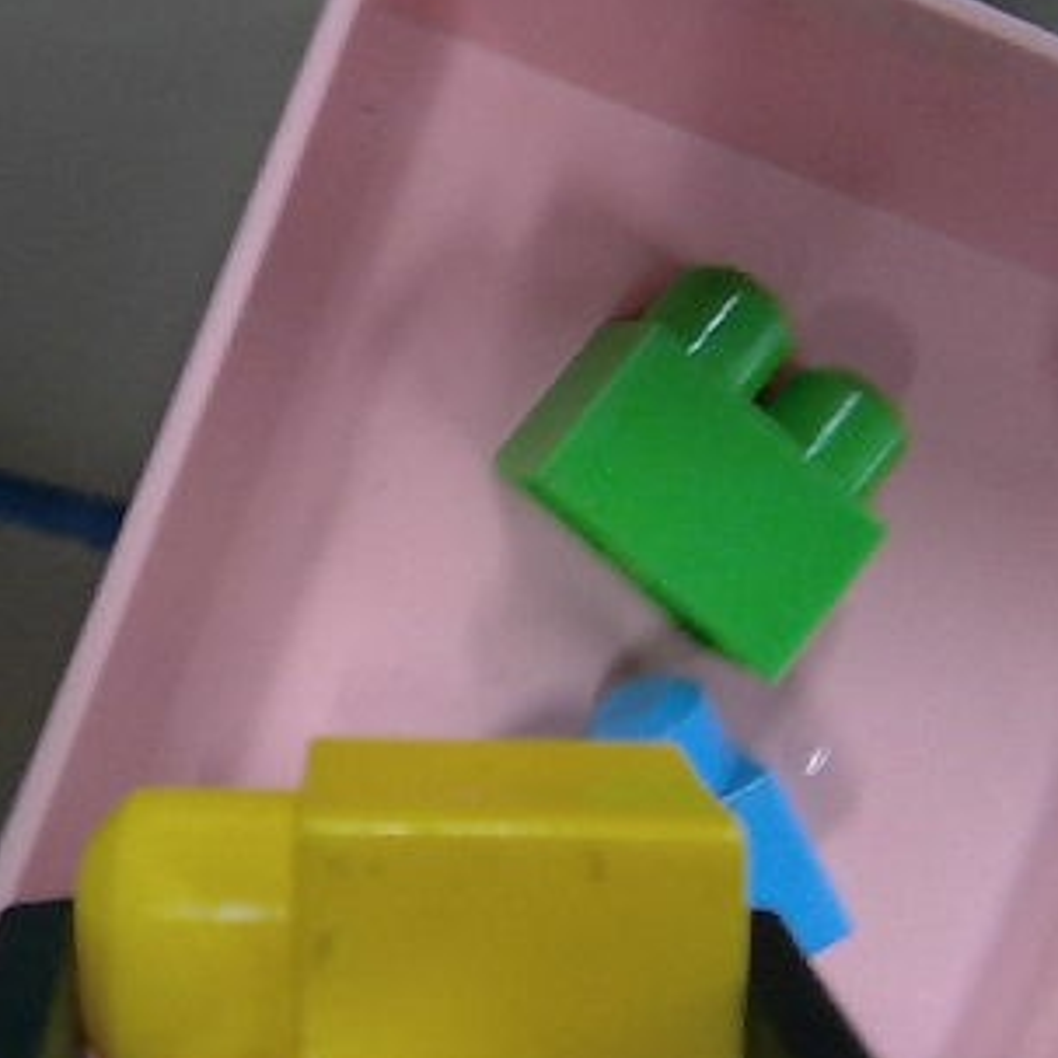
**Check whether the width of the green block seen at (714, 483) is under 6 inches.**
Yes.

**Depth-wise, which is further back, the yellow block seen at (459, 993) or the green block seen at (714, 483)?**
green block

